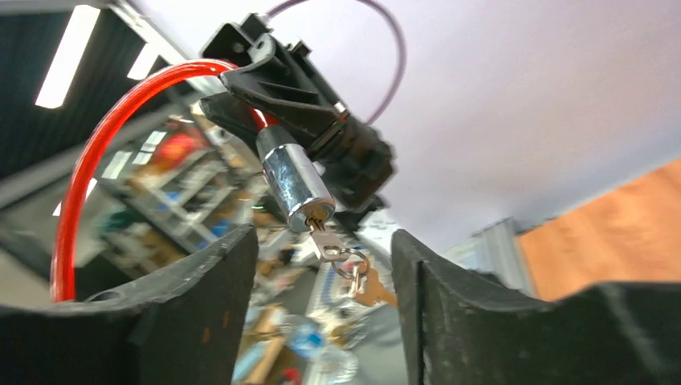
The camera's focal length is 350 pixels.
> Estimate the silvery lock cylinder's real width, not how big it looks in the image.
Somewhere near 2.4 centimeters.
